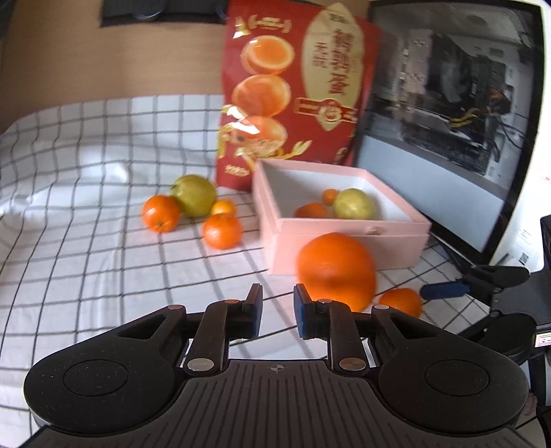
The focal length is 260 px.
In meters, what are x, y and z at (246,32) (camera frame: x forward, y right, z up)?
(0.319, -0.048, 0.307)

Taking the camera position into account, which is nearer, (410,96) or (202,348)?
(202,348)

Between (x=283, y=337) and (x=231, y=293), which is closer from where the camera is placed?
(x=283, y=337)

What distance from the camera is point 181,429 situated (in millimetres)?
36

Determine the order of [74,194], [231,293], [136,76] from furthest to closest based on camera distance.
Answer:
[136,76], [74,194], [231,293]

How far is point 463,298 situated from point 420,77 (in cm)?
35.2

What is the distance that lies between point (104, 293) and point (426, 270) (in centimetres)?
39.0

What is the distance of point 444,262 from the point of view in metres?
0.333

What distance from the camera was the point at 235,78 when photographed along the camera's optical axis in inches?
14.03

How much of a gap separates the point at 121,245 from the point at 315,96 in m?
0.359

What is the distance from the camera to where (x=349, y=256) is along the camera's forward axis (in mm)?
212

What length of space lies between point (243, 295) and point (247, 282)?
0.019 metres

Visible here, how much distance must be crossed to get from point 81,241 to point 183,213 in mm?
148

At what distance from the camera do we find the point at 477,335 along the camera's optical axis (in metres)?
0.132

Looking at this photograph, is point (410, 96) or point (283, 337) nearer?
point (283, 337)

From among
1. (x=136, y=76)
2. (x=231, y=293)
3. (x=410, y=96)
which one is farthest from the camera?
(x=410, y=96)

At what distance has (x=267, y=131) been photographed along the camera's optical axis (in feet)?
1.286

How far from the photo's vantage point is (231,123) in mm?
397

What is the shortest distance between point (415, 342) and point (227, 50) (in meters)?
0.432

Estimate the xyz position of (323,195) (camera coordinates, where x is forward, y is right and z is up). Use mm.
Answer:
(437, 81, 55)

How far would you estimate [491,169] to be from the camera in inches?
14.41

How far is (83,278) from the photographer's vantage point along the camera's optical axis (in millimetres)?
215

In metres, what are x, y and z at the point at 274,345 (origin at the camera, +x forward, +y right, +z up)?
(0.196, -0.002, -0.096)
